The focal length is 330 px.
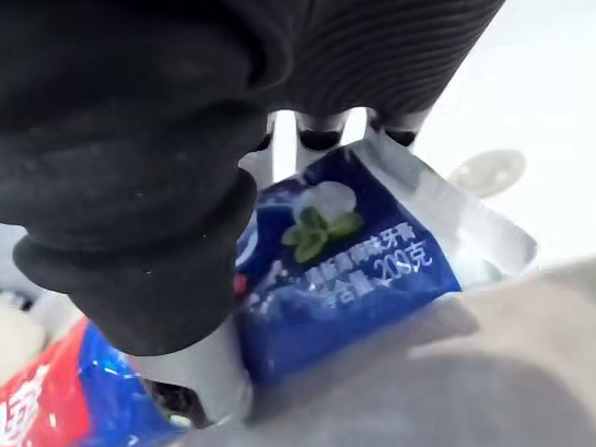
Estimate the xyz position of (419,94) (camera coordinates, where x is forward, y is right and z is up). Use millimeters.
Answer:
(102, 35, 38)

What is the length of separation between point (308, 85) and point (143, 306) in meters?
0.07

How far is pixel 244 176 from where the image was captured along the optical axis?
68mm

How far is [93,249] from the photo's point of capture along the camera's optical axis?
0.06 meters

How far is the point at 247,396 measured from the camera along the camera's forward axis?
110 mm

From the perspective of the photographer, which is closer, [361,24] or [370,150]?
[361,24]

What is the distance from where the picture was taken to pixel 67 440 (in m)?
0.11

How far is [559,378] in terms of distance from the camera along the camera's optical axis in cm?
10.3

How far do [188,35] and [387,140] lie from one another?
0.09 metres

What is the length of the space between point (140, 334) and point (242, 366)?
0.04m

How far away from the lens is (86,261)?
0.189 ft

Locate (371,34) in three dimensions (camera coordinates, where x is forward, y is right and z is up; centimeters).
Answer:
(8.1, 1.7, 4.4)

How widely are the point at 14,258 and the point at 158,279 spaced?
0.131 ft

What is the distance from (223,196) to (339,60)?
0.05m

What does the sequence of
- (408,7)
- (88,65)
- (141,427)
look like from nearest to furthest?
(88,65)
(408,7)
(141,427)

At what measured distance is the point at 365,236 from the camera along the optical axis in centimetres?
10.5

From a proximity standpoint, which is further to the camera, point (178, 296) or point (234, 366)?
point (234, 366)

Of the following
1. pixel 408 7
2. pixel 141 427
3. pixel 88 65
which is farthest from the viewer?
pixel 141 427

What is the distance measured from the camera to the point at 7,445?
0.11 metres

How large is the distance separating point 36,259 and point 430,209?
108mm

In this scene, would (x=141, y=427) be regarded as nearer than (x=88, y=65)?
No

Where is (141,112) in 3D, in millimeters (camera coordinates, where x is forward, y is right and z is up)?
(44, -21, 15)

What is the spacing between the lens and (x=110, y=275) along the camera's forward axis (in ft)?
0.19
